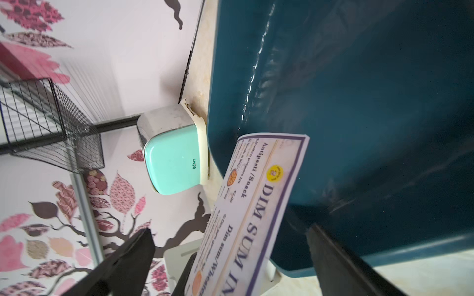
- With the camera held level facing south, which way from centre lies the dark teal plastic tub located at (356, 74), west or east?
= west
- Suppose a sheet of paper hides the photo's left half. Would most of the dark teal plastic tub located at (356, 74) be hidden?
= no
